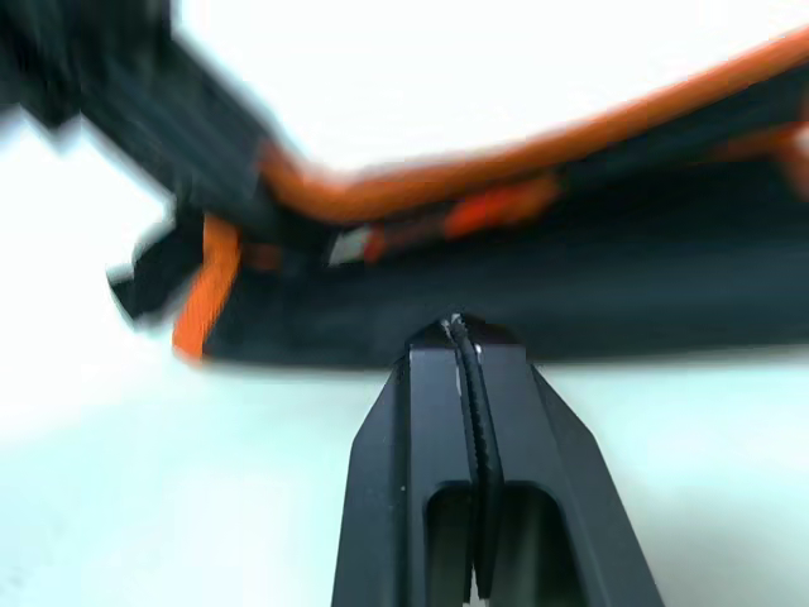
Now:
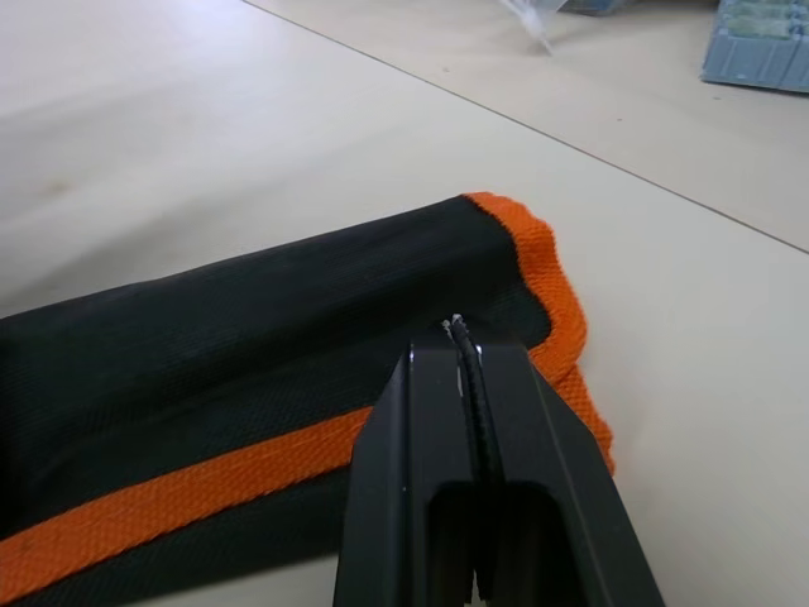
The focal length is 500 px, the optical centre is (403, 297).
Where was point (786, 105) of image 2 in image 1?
out of view
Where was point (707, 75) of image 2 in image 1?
out of view
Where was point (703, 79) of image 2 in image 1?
out of view
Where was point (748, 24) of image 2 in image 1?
out of view
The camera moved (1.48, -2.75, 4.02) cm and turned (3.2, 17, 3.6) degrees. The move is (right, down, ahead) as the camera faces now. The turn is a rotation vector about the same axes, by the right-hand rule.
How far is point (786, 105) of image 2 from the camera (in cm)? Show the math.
In image 1: out of view, so can't triangulate
Estimated depth ≈ 20.9 cm
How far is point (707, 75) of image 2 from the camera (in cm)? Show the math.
In image 1: out of view, so can't triangulate
Estimated depth ≈ 23.2 cm
